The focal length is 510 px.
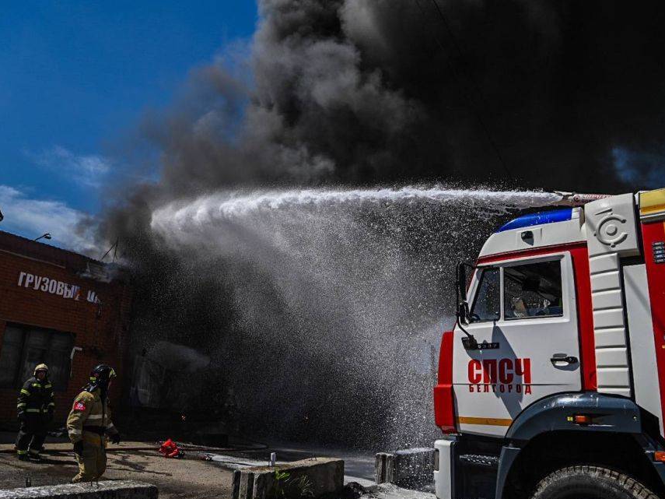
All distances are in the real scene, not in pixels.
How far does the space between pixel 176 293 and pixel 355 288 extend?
19.5 feet

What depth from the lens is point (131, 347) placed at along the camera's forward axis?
14.7 m

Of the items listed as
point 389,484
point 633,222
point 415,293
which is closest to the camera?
point 633,222

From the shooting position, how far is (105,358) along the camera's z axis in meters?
13.6

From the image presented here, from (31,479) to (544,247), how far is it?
6.40 m

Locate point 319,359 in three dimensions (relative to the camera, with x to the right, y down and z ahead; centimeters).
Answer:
(-50, 407, 1895)

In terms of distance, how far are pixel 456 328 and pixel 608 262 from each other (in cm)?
148

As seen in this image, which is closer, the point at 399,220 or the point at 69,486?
the point at 69,486

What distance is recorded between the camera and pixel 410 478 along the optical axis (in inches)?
312

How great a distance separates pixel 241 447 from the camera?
12.7 metres

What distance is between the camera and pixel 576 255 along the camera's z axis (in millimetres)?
4640

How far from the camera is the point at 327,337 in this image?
18.2m

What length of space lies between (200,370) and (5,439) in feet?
26.2

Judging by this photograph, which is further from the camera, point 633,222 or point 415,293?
point 415,293

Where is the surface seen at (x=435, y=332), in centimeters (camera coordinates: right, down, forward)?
(336, 271, 1678)

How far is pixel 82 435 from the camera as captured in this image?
5.24 metres

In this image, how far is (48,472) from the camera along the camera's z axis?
6.74m

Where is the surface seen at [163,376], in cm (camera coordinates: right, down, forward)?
(-531, 399, 1589)

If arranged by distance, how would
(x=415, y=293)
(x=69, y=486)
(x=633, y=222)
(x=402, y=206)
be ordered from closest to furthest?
(x=69, y=486) → (x=633, y=222) → (x=402, y=206) → (x=415, y=293)

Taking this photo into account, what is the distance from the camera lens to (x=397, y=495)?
6912 millimetres

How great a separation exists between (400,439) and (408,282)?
617cm

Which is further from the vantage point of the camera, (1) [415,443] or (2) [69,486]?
(1) [415,443]

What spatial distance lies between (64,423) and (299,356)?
28.7ft
